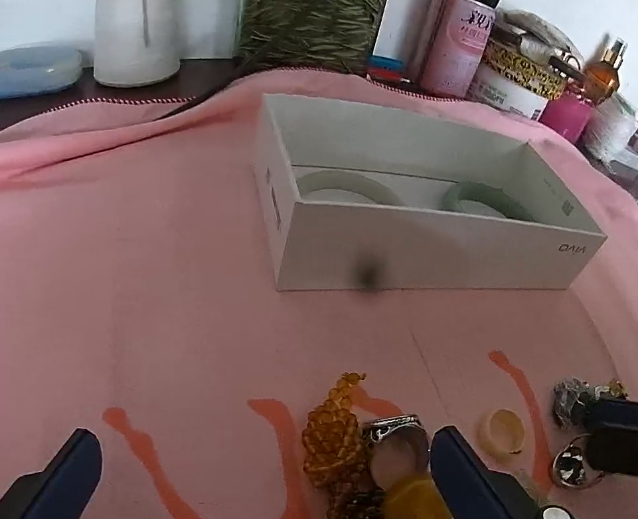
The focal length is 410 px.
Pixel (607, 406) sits 5.5 in from the camera.
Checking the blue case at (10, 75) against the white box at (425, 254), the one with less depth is the white box.
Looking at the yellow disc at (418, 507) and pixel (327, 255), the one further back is pixel (327, 255).
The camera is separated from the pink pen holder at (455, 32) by 13.5 in.
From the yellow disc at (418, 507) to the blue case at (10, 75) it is 15.8 in.
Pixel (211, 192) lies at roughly 8.0 in from the camera.
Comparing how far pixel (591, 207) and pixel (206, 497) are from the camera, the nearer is pixel (206, 497).
